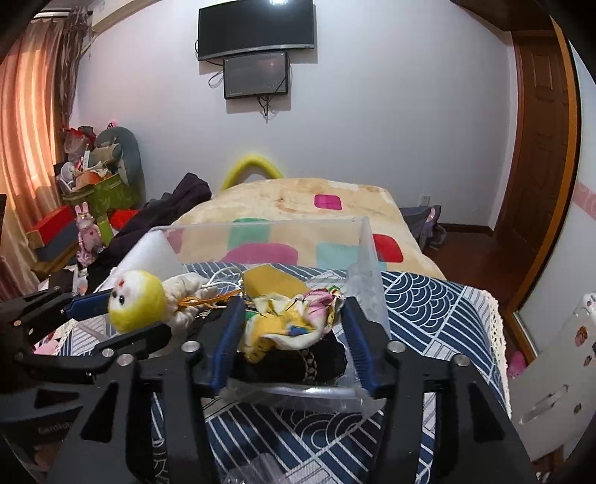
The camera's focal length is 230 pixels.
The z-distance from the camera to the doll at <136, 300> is 120 millimeters.
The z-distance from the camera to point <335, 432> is 128 millimeters.
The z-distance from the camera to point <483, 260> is 1319 millimeters.
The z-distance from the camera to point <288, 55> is 1036 millimeters.
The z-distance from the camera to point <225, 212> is 585 millimeters.
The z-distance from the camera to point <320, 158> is 1420 millimeters.
